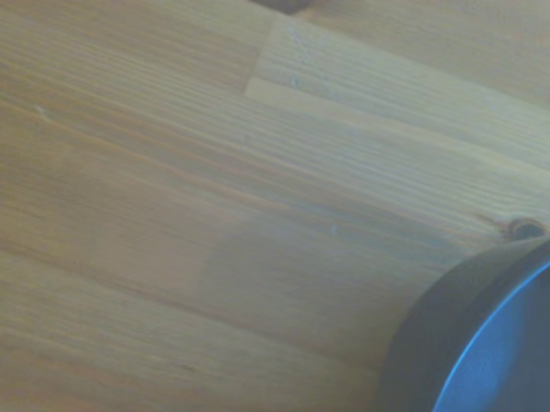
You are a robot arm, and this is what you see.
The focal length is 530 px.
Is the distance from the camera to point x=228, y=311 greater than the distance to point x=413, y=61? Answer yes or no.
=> No
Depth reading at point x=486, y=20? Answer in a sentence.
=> From where the picture was taken, point x=486, y=20 is about 0.257m away.
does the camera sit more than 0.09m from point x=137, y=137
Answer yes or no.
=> Yes
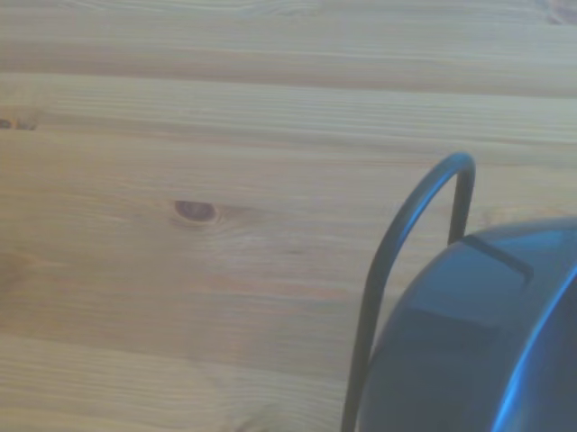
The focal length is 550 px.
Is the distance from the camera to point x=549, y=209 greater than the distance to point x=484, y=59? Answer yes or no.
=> No
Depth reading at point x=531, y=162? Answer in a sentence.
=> From where the picture was taken, point x=531, y=162 is about 0.296m away.
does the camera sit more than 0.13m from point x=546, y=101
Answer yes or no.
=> Yes
